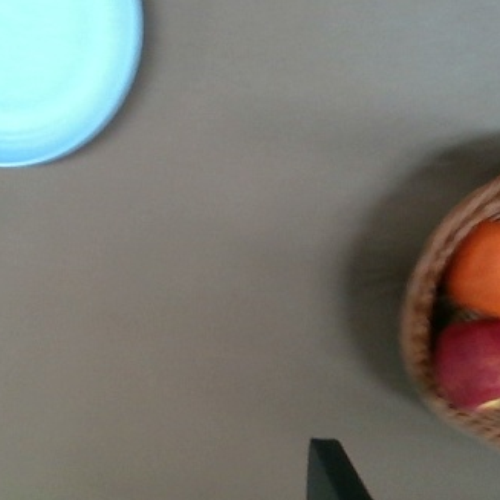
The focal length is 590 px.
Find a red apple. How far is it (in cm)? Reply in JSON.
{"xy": [491, 363], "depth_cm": 40.2}
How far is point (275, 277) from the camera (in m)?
0.489
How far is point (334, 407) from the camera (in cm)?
53.0
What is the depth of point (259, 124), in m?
0.447
